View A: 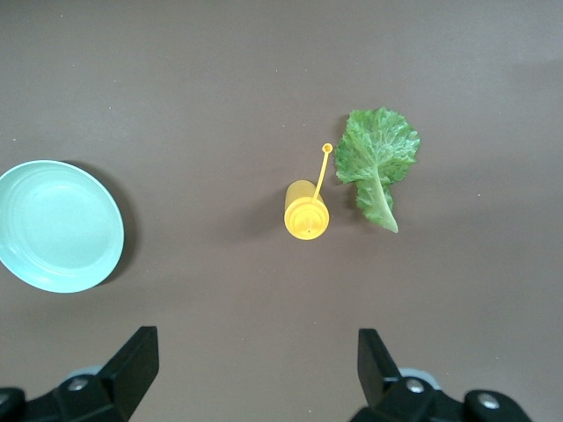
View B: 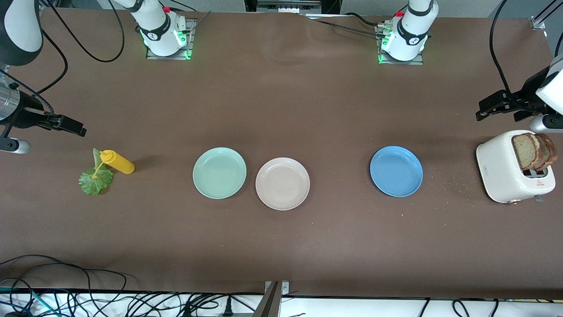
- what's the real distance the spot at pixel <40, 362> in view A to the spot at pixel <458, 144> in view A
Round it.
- 75 cm
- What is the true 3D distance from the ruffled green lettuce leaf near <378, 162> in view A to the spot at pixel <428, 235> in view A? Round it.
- 14 cm
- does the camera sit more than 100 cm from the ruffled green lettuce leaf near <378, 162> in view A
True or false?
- false
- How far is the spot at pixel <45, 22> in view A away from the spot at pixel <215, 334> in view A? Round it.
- 51 cm
